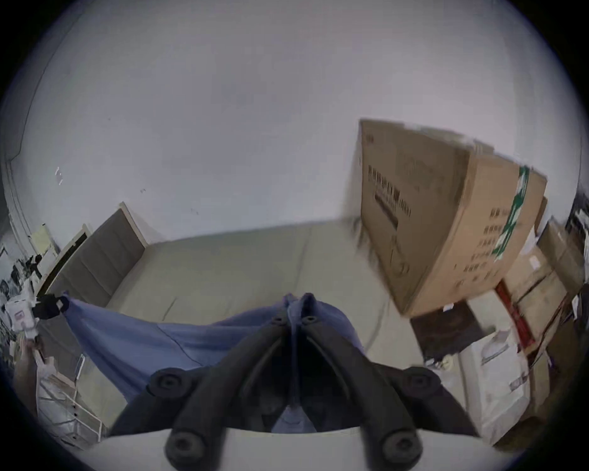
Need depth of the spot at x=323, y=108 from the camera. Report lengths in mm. Approximately 629 millimeters.
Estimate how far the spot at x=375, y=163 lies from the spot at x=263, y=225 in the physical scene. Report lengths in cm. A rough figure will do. Roughly 65 centimeters.
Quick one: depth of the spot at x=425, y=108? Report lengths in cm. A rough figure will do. Depth: 55 centimeters.
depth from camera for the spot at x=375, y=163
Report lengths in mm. I'd say 620 millimeters.
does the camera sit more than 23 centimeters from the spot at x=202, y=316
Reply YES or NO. YES.
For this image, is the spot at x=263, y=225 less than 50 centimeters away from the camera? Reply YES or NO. NO.
